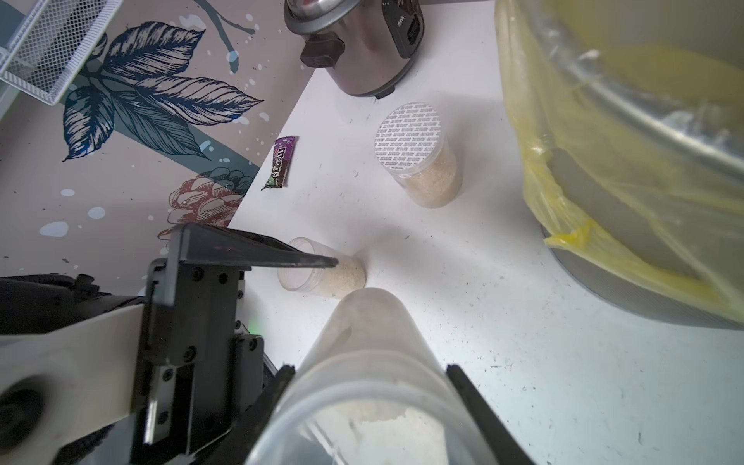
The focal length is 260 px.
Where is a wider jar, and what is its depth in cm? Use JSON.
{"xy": [414, 154], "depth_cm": 29.1}
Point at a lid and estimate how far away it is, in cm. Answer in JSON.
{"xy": [409, 131], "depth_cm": 30.2}
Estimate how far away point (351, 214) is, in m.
0.464
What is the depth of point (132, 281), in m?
0.595
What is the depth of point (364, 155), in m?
0.490
